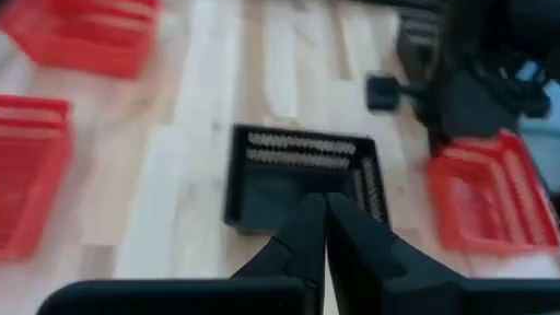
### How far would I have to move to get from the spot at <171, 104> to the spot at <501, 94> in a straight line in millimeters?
Approx. 363 millimetres.

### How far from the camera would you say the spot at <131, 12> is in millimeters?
Approx. 485 millimetres.

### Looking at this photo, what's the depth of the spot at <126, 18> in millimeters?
Approx. 491 millimetres.

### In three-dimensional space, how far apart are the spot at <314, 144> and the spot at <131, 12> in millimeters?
Approx. 317 millimetres.

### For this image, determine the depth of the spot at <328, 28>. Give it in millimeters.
Approx. 598 millimetres.

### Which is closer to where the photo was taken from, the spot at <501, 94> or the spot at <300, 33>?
The spot at <501, 94>.

